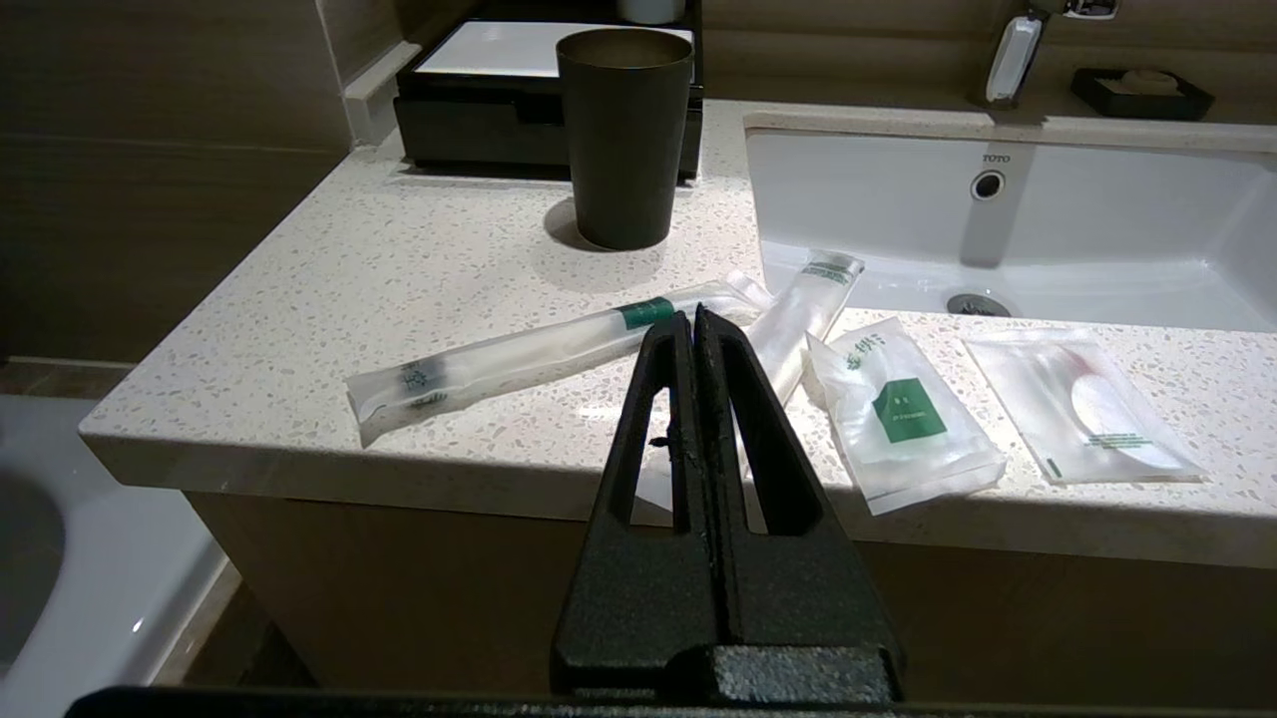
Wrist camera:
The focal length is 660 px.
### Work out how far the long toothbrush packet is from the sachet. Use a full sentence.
The long toothbrush packet and the sachet sit about 16.9 cm from each other.

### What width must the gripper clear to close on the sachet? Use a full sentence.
To fit around the sachet, the fingers should spread 6.0 cm.

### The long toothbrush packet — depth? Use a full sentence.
The long toothbrush packet sits 32.2 cm from the camera.

